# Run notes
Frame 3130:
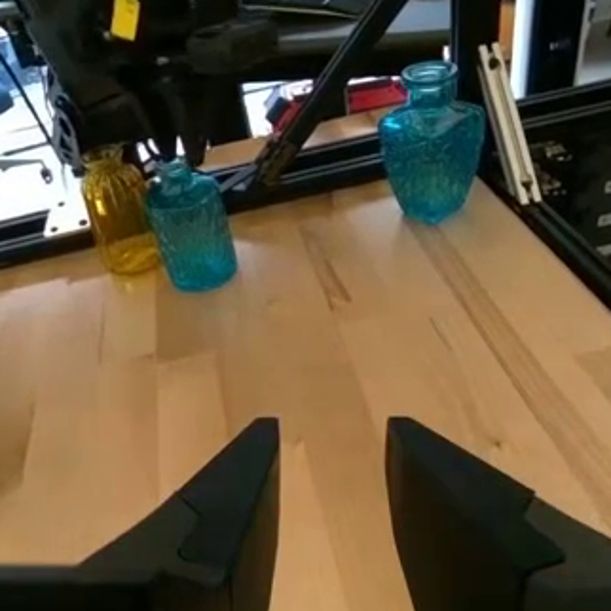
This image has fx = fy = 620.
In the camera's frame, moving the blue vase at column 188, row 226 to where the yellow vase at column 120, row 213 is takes 6.4 cm to the left, 1.7 cm up and 3.2 cm forward.
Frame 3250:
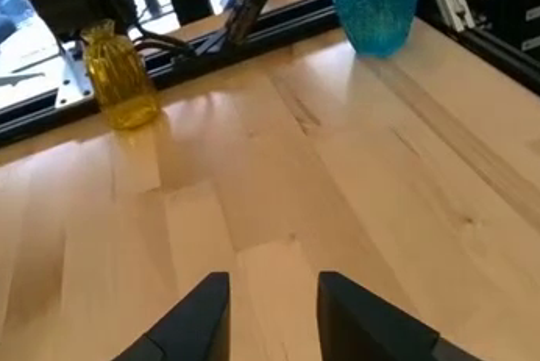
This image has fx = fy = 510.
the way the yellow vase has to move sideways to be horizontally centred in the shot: right.
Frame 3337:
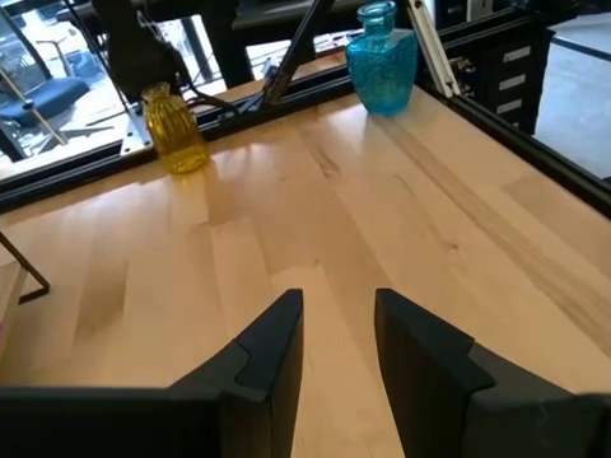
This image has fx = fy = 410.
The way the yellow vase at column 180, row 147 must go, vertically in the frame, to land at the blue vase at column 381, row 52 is up.
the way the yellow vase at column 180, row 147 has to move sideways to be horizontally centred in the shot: right.
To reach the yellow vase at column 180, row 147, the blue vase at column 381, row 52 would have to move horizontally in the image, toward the left.
